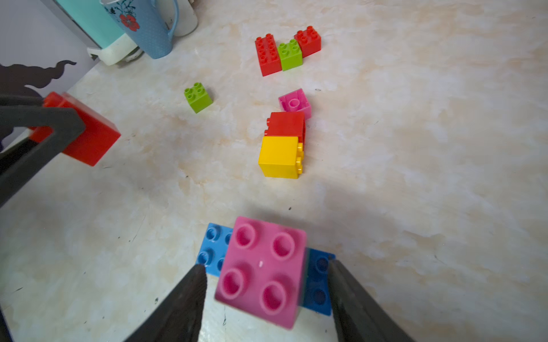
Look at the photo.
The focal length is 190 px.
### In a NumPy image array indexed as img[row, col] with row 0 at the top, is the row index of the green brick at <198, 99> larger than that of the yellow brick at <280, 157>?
no

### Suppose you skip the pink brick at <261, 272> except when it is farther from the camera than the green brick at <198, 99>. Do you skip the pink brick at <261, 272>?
yes

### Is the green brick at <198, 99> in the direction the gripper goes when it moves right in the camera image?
no

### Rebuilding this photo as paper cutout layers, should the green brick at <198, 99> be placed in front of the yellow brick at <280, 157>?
no

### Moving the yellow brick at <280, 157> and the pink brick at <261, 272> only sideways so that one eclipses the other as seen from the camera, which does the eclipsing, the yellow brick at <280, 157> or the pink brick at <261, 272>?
the pink brick

